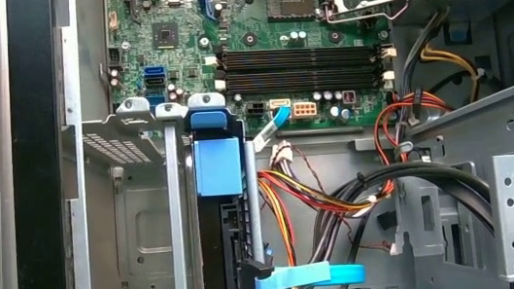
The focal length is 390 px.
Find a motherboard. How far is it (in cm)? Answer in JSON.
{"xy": [227, 22], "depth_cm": 33.0}
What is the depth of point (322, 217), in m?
0.291
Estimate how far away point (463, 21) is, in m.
0.354
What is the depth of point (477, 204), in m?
0.222
